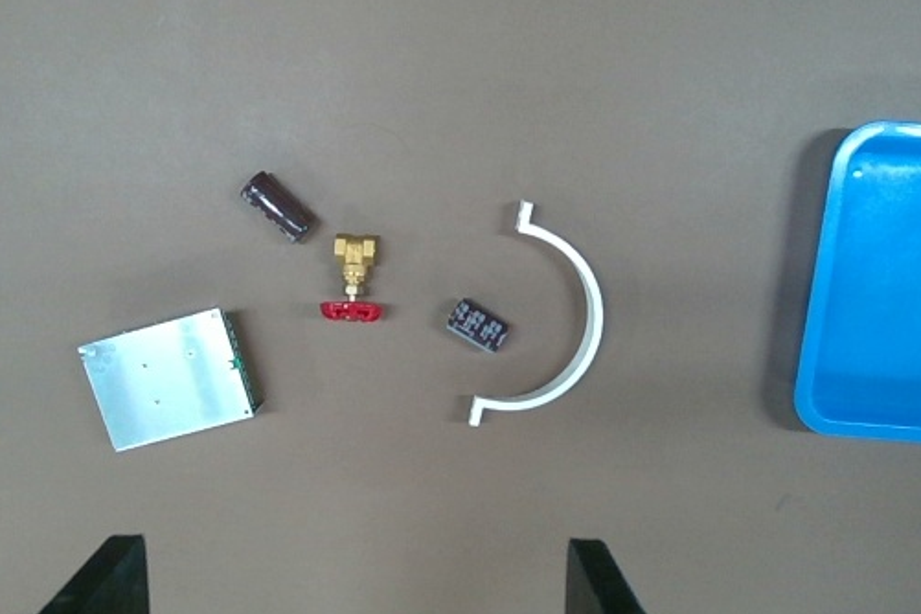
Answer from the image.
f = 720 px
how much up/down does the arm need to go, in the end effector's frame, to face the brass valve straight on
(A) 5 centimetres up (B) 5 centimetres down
A
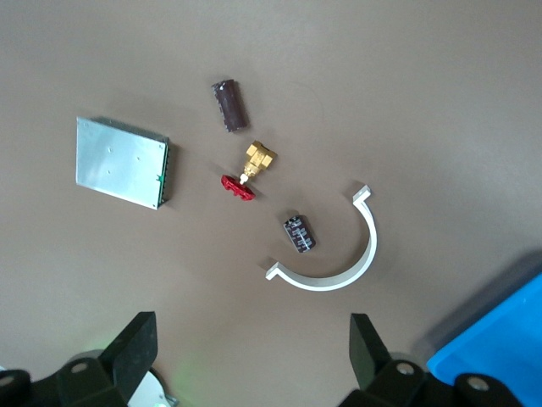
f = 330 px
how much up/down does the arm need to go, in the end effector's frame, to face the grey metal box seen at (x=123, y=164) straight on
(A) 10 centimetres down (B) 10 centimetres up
B
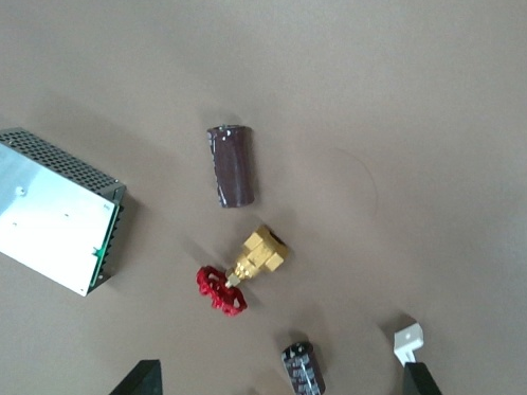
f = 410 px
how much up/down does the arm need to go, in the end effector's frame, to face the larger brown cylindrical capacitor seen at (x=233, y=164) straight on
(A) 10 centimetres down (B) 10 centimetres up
B
